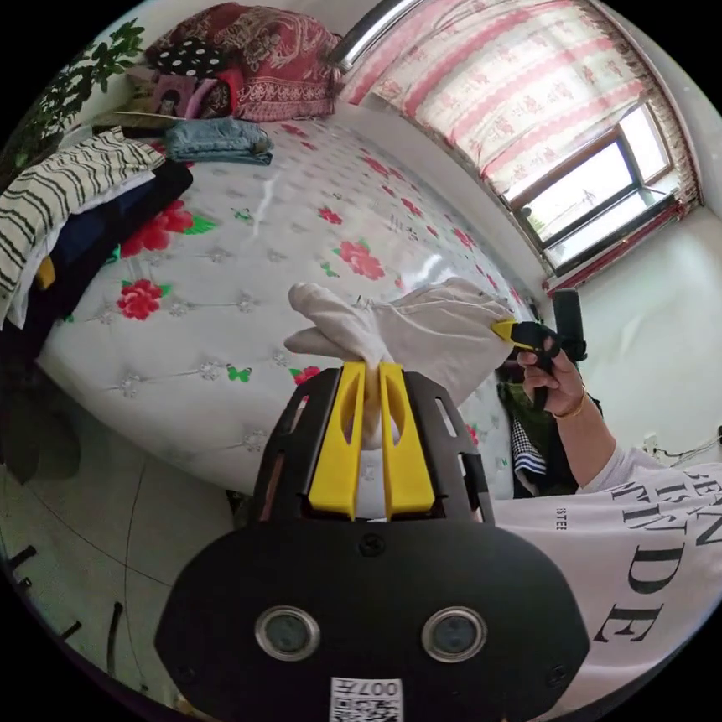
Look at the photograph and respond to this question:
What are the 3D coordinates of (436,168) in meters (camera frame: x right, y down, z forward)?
(0.571, -1.528, 1.433)

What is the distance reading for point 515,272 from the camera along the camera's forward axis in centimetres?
201.1

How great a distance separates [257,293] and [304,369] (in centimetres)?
17.8

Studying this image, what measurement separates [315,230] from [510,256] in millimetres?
2149

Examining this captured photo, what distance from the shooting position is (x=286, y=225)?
0.547 meters

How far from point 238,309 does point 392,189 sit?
4.040 ft

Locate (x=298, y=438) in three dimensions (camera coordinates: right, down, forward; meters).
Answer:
(-0.022, 0.027, 0.079)

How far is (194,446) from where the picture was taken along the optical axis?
0.270 meters

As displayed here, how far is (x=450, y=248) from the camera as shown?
48.03 inches

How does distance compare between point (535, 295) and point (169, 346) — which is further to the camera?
point (535, 295)

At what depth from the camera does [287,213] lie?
568mm

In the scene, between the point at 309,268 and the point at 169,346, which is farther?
the point at 309,268

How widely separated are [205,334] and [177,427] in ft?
0.502

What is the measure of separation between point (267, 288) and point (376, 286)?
0.317 meters

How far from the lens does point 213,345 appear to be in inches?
13.35

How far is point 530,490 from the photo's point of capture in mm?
649

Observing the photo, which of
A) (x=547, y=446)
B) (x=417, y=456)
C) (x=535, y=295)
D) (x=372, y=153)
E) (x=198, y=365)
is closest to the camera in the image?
(x=417, y=456)

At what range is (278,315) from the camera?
0.433 m

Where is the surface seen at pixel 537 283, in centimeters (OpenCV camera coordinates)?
(188.5, -84.5, 200.5)

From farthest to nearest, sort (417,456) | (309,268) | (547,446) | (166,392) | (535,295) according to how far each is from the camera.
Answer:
1. (535,295)
2. (547,446)
3. (309,268)
4. (166,392)
5. (417,456)

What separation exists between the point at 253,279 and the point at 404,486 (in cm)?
47.6

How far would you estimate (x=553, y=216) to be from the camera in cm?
159.8

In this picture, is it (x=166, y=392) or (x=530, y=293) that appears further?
(x=530, y=293)
